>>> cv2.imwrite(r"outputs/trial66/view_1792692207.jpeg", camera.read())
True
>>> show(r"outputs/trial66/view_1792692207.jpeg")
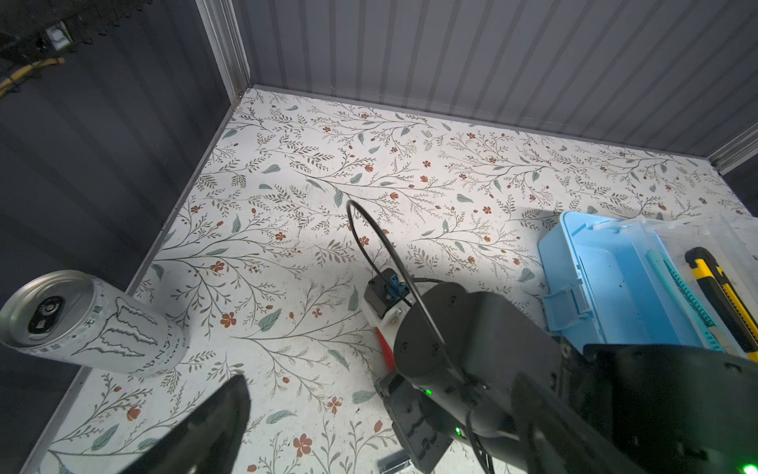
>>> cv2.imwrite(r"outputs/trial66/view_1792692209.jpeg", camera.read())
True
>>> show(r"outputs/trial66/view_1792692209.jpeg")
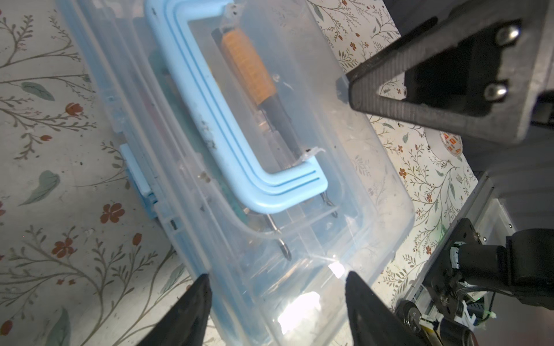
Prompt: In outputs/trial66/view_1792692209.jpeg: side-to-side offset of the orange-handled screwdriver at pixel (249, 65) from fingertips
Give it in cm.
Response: left: 1.6 centimetres

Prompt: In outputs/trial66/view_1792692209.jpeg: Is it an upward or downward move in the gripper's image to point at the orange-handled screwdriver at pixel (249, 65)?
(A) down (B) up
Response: B

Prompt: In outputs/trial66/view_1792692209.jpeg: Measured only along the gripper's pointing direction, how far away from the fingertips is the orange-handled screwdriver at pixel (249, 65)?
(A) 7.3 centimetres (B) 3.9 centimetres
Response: A

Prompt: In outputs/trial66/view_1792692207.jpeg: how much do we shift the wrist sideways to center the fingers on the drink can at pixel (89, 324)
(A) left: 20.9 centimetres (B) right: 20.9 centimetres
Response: A

